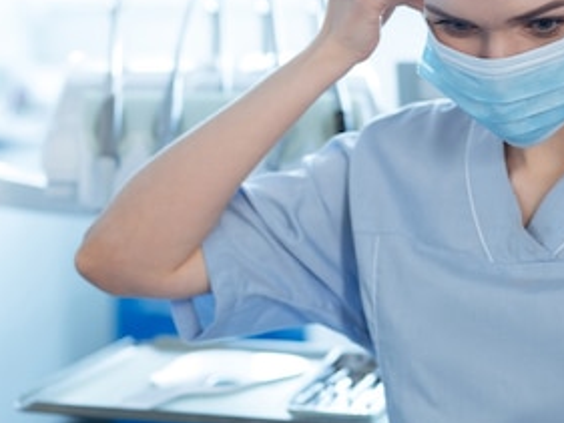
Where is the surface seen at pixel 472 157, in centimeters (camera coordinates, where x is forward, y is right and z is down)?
(107, 19, -5)

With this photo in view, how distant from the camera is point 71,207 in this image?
1.54 metres

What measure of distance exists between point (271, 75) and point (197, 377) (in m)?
0.45

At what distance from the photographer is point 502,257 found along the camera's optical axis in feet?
3.27

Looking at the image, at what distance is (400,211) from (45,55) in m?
1.88

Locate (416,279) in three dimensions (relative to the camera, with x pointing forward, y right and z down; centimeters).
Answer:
(104, 13, 6)

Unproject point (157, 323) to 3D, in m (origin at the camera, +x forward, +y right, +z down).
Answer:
(2.65, -0.29, 0.26)

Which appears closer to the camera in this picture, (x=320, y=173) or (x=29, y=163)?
(x=320, y=173)

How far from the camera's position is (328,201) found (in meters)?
1.13

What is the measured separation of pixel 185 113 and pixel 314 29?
1.04 feet

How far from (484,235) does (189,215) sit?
283 millimetres

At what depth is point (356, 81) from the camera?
56.4 inches

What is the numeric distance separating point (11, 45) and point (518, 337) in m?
1.99

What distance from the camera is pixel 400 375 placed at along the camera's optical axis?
3.41 ft

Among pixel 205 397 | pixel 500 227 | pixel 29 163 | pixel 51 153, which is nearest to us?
pixel 500 227

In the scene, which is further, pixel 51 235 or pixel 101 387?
pixel 51 235

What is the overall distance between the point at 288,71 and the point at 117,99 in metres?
0.46

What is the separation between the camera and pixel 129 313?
2688mm

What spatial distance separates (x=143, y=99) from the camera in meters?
1.51

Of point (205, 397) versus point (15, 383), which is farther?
point (15, 383)

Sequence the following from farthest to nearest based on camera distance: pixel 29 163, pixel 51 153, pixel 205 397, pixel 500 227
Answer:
pixel 29 163, pixel 51 153, pixel 205 397, pixel 500 227

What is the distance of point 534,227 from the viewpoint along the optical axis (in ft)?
3.26

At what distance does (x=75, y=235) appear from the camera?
2.90 meters
